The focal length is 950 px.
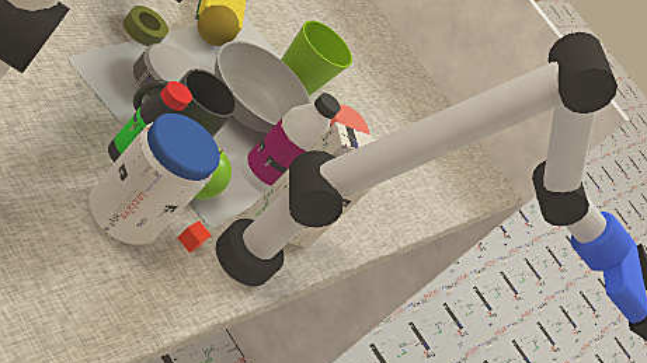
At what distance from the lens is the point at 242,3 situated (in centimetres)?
140.7

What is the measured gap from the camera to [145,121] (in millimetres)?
1040

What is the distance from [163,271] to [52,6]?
0.330 m

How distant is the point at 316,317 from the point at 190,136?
1059 millimetres

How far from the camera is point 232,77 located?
1.307 m

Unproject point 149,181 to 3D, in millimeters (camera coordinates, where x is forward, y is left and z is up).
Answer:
(952, 168, 0)

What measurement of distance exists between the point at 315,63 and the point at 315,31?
0.077 m

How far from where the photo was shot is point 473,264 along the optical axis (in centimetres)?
294.6

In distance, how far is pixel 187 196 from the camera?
974mm

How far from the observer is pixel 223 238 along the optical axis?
108.0cm

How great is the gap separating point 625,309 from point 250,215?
46.3 cm

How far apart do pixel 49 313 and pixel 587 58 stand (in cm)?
55.5

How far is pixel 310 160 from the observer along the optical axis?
1025 mm

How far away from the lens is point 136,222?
98.5 cm

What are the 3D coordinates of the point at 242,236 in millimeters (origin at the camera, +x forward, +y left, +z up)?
(1078, 90, -60)

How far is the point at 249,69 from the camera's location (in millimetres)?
1324

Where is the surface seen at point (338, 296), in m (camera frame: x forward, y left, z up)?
(1.936, -0.032, -0.231)
